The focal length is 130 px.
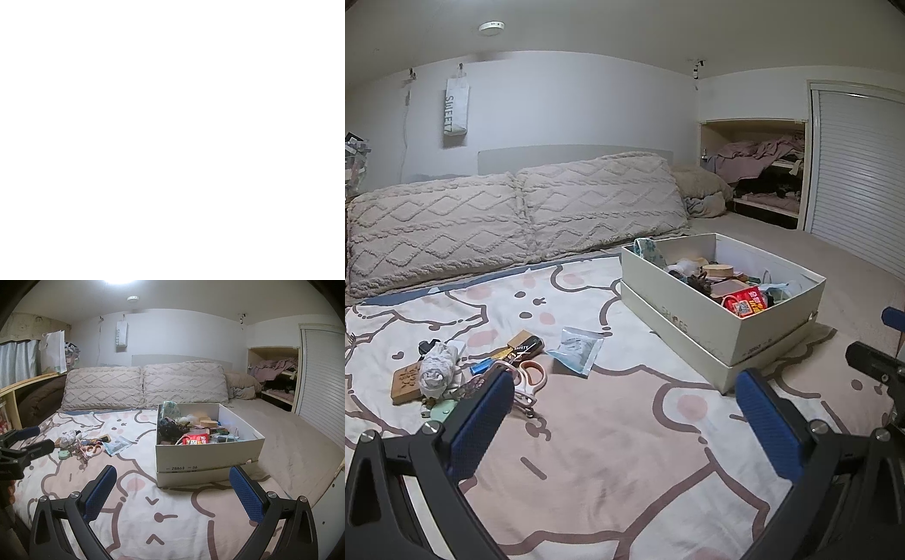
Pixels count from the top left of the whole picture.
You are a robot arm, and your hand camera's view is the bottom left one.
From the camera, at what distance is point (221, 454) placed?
269mm

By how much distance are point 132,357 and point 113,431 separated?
3.487 ft

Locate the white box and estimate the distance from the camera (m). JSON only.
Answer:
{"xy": [206, 452], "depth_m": 0.262}

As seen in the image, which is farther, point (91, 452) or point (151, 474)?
point (91, 452)

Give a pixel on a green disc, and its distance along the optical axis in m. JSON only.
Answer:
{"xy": [64, 454], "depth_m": 0.341}

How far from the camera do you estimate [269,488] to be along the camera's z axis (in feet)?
0.787

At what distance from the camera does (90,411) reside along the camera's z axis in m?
0.773

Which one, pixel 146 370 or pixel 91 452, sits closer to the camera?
pixel 91 452

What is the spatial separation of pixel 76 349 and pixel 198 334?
1.273m

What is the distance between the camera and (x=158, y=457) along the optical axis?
26.0cm

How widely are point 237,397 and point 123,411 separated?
1.032 meters

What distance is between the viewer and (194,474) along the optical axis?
0.926 ft

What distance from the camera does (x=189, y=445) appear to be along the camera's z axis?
0.824ft

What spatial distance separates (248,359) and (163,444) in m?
1.666

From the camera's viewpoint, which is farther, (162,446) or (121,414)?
(121,414)

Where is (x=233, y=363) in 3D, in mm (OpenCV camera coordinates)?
(731, -798, 1379)

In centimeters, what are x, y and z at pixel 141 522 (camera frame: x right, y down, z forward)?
(-5.9, 17.3, 19.4)

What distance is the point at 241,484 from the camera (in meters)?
0.084

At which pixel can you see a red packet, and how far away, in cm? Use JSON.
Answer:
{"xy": [195, 439], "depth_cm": 33.3}

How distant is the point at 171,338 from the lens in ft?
3.904
